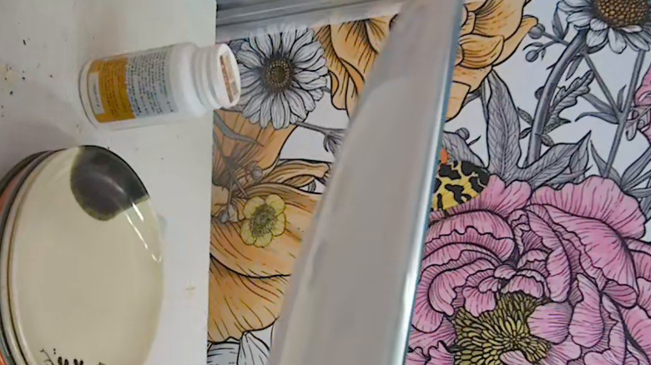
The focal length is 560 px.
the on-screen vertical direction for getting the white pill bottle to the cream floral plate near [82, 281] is down
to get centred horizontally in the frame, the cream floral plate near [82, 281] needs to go right.
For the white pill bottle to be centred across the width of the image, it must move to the right.
